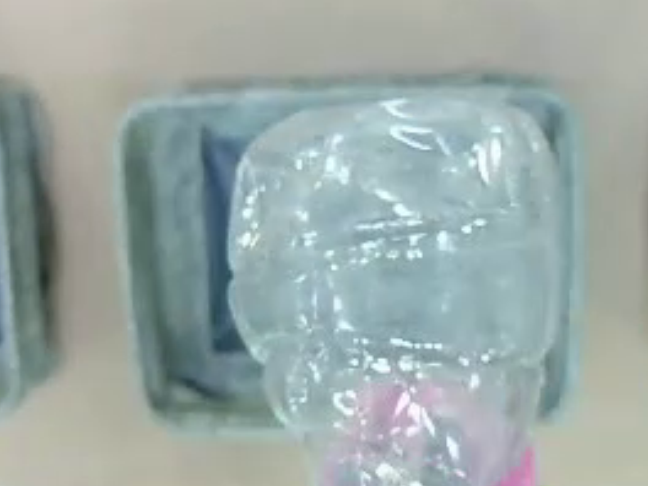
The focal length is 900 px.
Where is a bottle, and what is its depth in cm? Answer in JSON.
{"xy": [393, 236], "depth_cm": 10.9}
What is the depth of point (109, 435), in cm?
66.2
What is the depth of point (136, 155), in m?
0.56
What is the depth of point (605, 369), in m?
0.65
